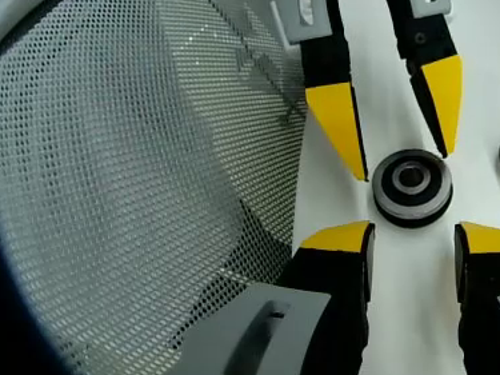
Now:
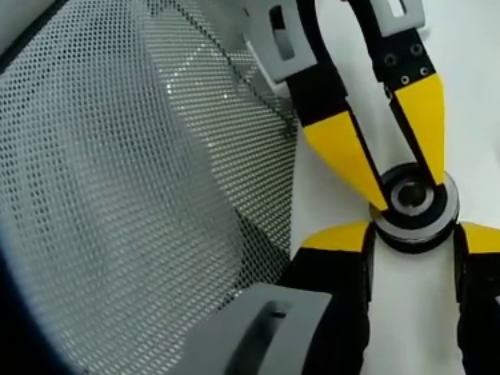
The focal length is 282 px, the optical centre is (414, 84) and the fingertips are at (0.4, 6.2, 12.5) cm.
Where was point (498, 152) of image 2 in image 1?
[490, 151]
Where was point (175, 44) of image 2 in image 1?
[193, 21]
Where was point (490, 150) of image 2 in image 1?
[483, 148]
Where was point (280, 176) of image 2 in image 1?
[279, 161]
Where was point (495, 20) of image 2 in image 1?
[499, 29]
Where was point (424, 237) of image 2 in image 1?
[419, 213]
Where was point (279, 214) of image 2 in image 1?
[276, 197]
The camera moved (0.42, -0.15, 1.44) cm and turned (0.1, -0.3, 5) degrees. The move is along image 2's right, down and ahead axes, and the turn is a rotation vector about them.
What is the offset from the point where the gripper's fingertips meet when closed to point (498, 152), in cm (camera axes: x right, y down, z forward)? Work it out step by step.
In image 1: (490, 151)
Lens distortion: small
Corrected for the turn = (490, 151) rotated by (-0.1, 0.3, -5) degrees = (497, 145)
Shift in y = 145 - 152 = -7 px, too small to triangulate
Depth ~ 15.4 cm
Right of the camera ~ 4.8 cm
Down from the camera ~ 3.9 cm
Offset = (right, down, depth) - fingertips = (4.8, 3.9, 15.4) - (0.4, 6.2, 12.5) = (4.4, -2.3, 2.9) cm
Is that point where the fingertips would close? no
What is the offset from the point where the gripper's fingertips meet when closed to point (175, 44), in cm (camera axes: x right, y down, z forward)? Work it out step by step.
In image 1: (193, 21)
Lens distortion: too large to triangulate
Depth ~ 15.8 cm
Right of the camera ~ -18.4 cm
Down from the camera ~ -3.1 cm
Offset = (right, down, depth) - fingertips = (-18.4, -3.1, 15.8) - (0.4, 6.2, 12.5) = (-18.8, -9.3, 3.3) cm
Is that point where the fingertips would close? no
